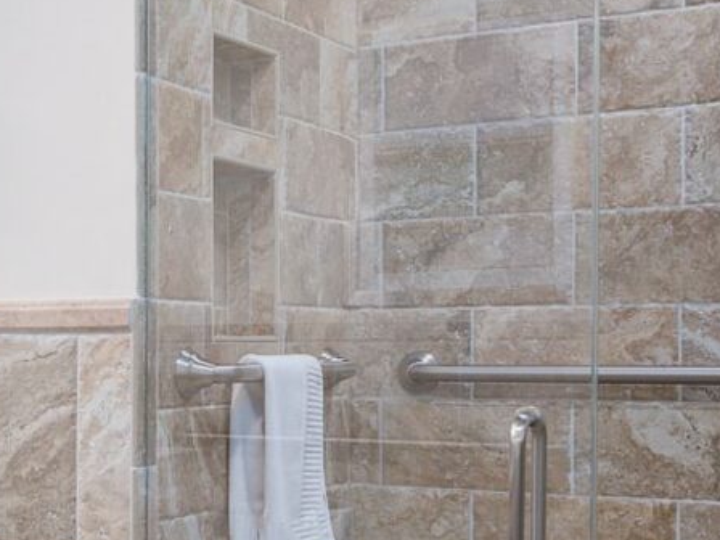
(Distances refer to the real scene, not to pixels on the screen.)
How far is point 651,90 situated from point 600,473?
47 centimetres

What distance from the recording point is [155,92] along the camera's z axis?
2.13 meters

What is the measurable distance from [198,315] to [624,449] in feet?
2.00

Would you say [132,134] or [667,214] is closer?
[667,214]

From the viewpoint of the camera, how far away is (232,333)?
6.43 feet

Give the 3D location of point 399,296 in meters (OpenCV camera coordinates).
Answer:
(0.04, 0.03, 1.79)

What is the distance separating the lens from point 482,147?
5.75 ft

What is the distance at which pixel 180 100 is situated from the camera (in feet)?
6.78

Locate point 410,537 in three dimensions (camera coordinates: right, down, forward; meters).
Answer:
(0.06, 0.32, 1.79)

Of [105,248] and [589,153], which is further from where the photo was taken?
[105,248]

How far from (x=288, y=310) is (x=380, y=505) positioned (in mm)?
271

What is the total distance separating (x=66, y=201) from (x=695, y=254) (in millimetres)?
946

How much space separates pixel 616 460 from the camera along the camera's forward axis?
66.9 inches

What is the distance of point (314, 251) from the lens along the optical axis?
1.86 meters

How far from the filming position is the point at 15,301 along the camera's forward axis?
223 centimetres

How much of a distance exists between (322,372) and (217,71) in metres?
0.44

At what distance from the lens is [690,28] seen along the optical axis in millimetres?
1897

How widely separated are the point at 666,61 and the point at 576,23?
197 mm

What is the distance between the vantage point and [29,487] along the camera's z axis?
7.22 feet

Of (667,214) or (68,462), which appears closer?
(667,214)

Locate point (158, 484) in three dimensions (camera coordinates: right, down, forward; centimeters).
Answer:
(-29, 31, 208)
